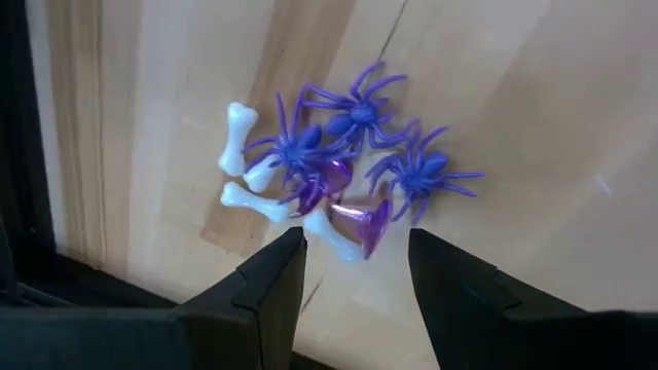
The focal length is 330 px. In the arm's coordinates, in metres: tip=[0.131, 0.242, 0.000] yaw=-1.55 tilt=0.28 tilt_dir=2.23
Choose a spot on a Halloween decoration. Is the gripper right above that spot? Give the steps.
Halloween decoration: at (344, 169)
Going straight down, the gripper lands at: (365, 229)
Gap right in the image ~ -0.008 m
Gap up in the image ~ 0.023 m
Image right, in the arm's axes = (cos(yaw), sin(yaw)) = (cos(-1.55), sin(-1.55)) = (0.021, -1.000)
Image up, in the arm's axes = (-sin(yaw), cos(yaw)) = (1.000, 0.021)
Move = gap right * image right + gap up * image up = -0.008 * (0.021, -1.000) + 0.023 * (1.000, 0.021) = (0.023, 0.008) m
Goal = tip + move = (0.131, 0.242) + (0.023, 0.008) = (0.154, 0.250) m
Length of the move = sqrt(0.023**2 + 0.008**2) = 0.024 m
Lined up (within 0.02 m)? 0.024 >= 0.02, so no
